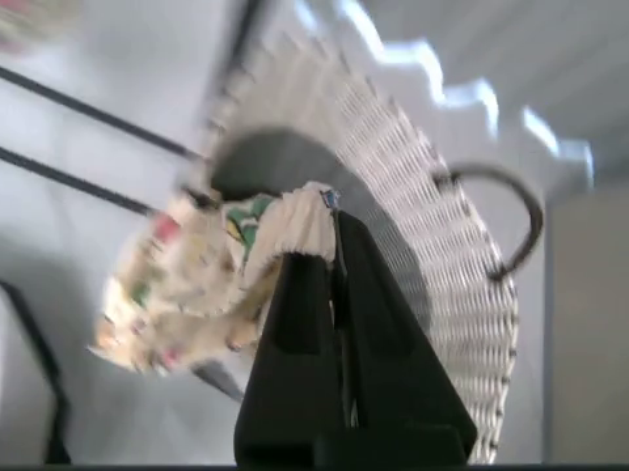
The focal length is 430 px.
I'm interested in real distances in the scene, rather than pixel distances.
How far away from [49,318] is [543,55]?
1.273 m

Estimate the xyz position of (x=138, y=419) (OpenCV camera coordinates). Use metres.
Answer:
(-0.304, 0.317, 0.710)

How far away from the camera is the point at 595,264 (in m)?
1.136

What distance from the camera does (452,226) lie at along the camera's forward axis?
0.558 metres

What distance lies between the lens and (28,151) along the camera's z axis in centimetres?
74.4

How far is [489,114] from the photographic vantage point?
1.323 meters

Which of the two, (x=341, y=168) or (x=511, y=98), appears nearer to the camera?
(x=341, y=168)

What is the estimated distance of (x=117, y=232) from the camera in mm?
770

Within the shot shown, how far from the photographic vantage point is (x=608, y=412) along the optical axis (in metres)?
0.988

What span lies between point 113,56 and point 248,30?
588mm

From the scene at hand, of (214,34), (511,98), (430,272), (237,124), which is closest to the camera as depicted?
(237,124)

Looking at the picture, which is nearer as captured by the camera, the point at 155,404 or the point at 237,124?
the point at 237,124

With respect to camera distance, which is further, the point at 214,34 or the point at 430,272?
the point at 214,34

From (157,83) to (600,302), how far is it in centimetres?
117.5

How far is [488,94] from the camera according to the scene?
127.2 cm

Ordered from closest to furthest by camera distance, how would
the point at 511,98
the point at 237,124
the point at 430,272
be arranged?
the point at 237,124
the point at 430,272
the point at 511,98

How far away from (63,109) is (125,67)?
0.160 meters

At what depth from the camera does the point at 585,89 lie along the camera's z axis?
1.187 metres

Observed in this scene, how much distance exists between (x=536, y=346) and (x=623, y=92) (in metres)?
0.718

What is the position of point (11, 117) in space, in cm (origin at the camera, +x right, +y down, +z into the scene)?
(-56.1, -21.9, 74.6)

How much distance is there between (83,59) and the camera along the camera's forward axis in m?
0.831

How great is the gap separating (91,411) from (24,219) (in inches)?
13.96

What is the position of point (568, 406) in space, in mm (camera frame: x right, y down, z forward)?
(615, 416, 1059)
